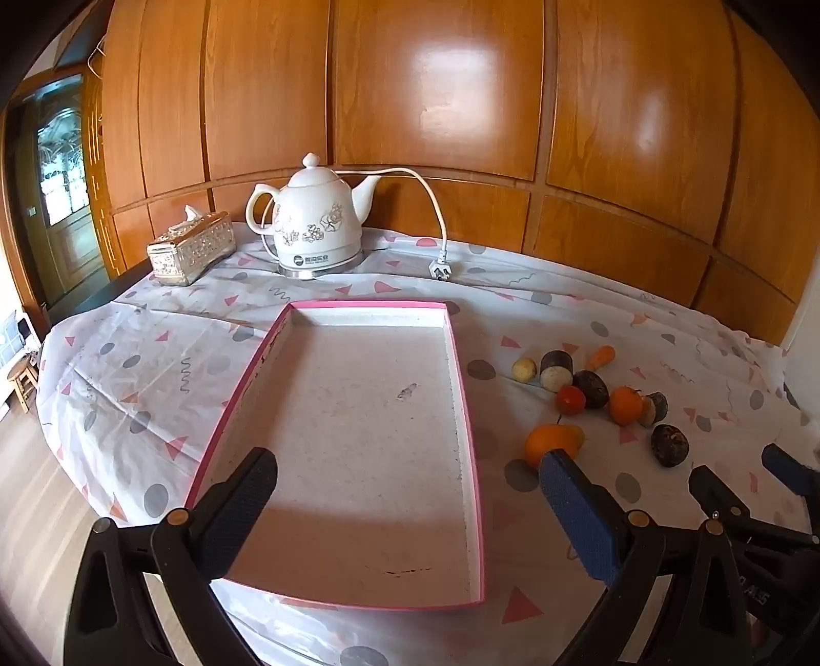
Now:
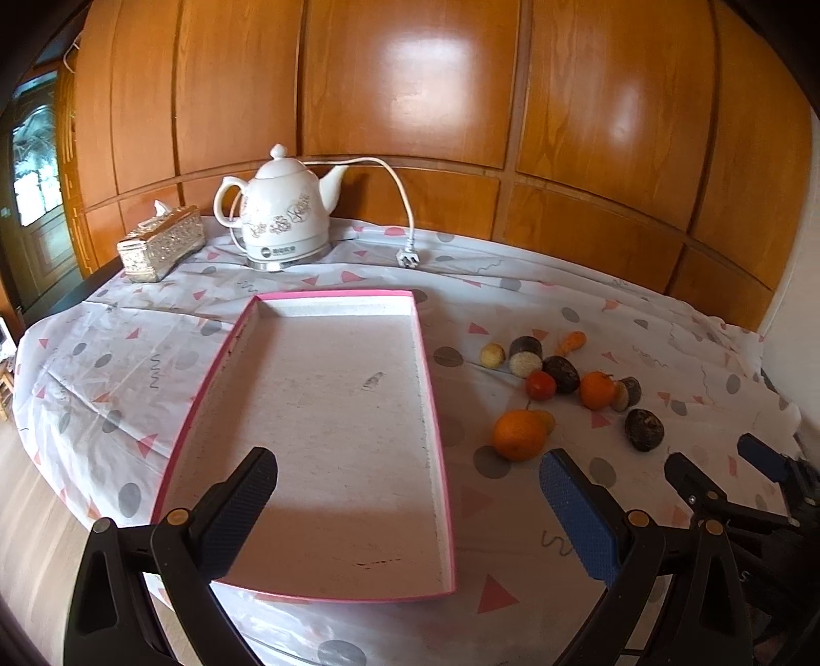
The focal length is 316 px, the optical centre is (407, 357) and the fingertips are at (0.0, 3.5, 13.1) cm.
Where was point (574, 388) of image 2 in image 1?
[603, 403]
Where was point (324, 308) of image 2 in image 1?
[358, 318]
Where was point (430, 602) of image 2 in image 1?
[457, 612]
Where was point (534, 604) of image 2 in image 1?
[557, 616]
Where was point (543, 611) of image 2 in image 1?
[565, 623]
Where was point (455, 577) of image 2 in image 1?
[484, 588]
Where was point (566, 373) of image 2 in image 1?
[595, 388]
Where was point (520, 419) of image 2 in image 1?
[551, 433]
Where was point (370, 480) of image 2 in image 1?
[403, 490]
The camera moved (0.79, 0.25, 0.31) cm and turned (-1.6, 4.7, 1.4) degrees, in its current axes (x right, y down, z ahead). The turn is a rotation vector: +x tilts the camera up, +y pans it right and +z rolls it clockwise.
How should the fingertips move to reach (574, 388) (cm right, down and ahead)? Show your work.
In image 1: (603, 403)
Lens distortion: too large to triangulate
Estimated depth ≈ 28.1 cm
Right of the camera ≈ 16.6 cm
Down from the camera ≈ 3.1 cm
Offset = (right, down, depth) − fingertips = (16.6, 3.1, 28.1) − (0.0, 3.5, 13.1) = (16.6, -0.4, 15.0) cm
Between the fingers? no
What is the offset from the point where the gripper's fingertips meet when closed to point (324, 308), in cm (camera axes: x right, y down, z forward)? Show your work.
In image 1: (358, 318)
Lens distortion: small
Corrected for the turn = (358, 318) rotated by (1.6, -4.7, -1.4) degrees = (330, 310)
Parallax in x = 330 − 324 = 6 px, too small to triangulate
Estimated depth ≈ 34.8 cm
Right of the camera ≈ -9.5 cm
Down from the camera ≈ -5.6 cm
Offset = (right, down, depth) − fingertips = (-9.5, -5.6, 34.8) − (0.0, 3.5, 13.1) = (-9.5, -9.1, 21.7) cm
Between the fingers? no
